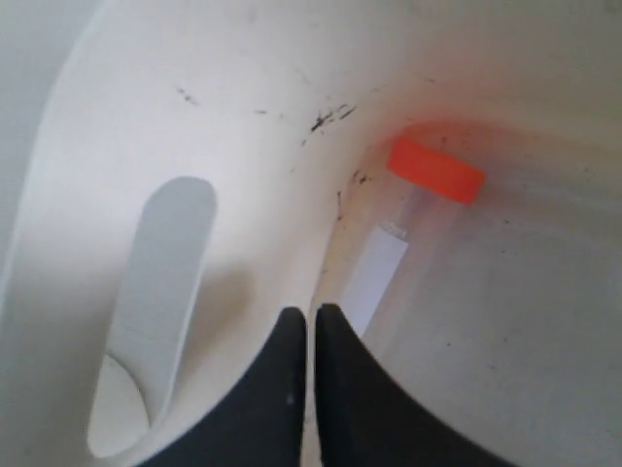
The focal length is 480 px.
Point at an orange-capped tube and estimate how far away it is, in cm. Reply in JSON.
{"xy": [434, 169], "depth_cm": 17.4}
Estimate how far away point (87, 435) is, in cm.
12.3
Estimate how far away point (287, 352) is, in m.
0.09
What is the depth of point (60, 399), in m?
0.11
